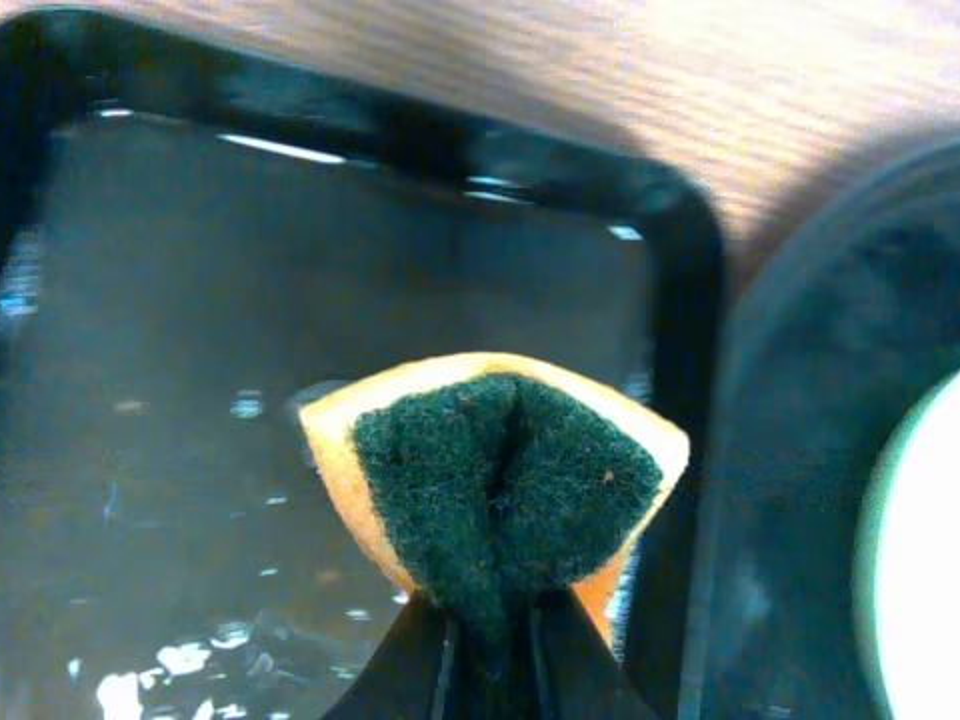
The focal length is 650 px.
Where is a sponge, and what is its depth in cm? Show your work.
Position in the image: (501, 469)
Endpoints: (426, 592), (527, 359)
Apparent size = √((527 - 426)² + (592 - 359)²) = 254 px
True size ≈ 3.7 cm
Distance = focal length × true size / apparent size = 650 × 3.7 / 254 = 9.5 cm
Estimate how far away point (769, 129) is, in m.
0.237
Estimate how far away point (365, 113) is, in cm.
16.8
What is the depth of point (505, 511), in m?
0.094
